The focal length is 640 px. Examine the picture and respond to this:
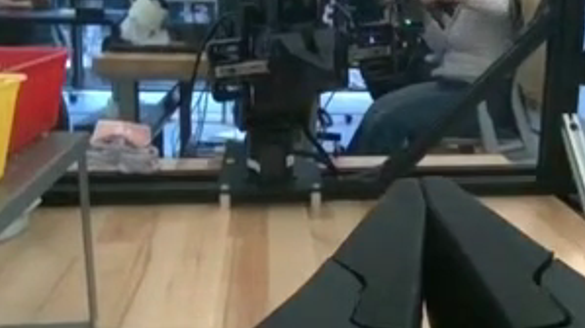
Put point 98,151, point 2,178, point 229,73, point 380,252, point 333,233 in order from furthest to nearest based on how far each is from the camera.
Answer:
point 98,151, point 333,233, point 229,73, point 2,178, point 380,252

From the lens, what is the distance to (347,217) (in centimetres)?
72.9

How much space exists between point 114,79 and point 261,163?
1.46 meters

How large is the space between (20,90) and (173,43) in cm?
190.2

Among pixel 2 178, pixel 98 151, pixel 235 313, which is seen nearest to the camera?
pixel 2 178

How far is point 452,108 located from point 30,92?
1.655 feet

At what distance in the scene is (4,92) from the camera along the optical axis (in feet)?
1.13

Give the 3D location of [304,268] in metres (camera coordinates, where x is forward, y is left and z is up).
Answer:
(0.611, -0.013, -0.097)

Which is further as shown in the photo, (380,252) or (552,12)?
(552,12)

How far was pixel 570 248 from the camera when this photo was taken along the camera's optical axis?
0.64m

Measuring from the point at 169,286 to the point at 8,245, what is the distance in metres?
0.19

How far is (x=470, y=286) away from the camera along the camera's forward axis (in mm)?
73

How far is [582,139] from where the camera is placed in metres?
0.74

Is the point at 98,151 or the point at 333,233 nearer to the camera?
the point at 333,233

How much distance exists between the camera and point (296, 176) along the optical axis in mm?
782

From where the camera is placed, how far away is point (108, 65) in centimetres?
206.7

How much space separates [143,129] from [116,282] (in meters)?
0.29

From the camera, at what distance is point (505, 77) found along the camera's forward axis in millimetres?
748

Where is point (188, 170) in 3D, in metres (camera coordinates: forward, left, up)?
(0.838, 0.130, -0.007)

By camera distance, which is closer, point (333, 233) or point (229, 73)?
point (229, 73)

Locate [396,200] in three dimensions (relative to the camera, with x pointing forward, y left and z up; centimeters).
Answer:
(9.5, -1.6, -0.5)

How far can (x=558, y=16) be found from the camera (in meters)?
0.72

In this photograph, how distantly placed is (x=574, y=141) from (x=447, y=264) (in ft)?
2.42
